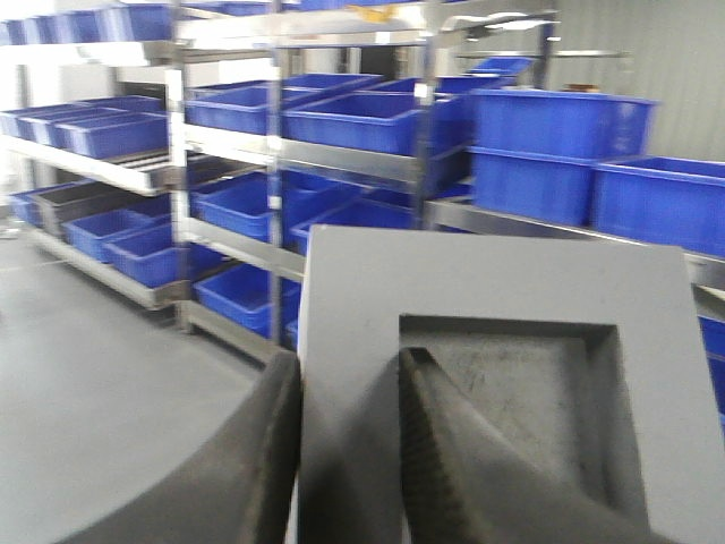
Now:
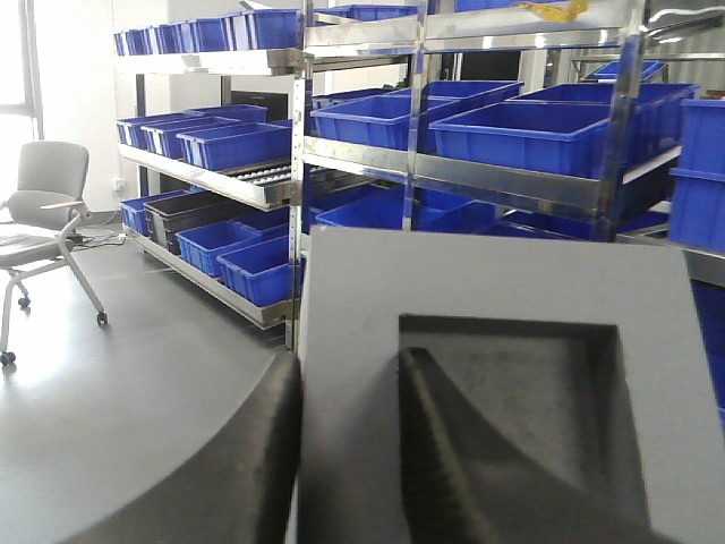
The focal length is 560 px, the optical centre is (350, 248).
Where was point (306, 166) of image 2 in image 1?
[187, 152]
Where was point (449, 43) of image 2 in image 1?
[296, 39]
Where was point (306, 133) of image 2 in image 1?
[185, 121]
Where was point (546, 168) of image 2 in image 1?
[377, 148]
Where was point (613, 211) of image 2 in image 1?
[426, 183]
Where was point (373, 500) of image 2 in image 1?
moved
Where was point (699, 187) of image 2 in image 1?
[489, 161]
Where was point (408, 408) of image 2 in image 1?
on the gripper
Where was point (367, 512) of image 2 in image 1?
moved
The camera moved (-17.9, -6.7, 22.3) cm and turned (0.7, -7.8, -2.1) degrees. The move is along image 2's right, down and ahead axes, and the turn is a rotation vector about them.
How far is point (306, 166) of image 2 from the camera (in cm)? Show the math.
Same point in image 1: (187, 152)
Lens distortion: small
With the camera's turn undone = (187, 152) rotated by (-0.7, 7.8, 2.1) degrees = (271, 157)
Parallax in x = 271 - 306 = -35 px
Pixels from centre = 271 - 350 = -79 px
Depth = (focal length * move right - pixels from centre * move ahead) / parallax = (560 * (-17.9) - (-79) * 22.3) / (-35) = (-10024 - (-1761.7)) / (-35) = -8262.3 / (-35) = 236.1 cm
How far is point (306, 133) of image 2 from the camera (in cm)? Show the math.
Same point in image 1: (185, 121)
Lens distortion: small
With the camera's turn undone = (185, 121) rotated by (-0.7, 7.8, 2.1) degrees = (270, 127)
Parallax in x = 270 - 306 = -36 px
Pixels from centre = 270 - 350 = -80 px
Depth = (focal length * move right - pixels from centre * move ahead) / parallax = (560 * (-17.9) - (-80) * 22.3) / (-36) = (-10024 - (-1784)) / (-36) = -8240 / (-36) = 228.9 cm
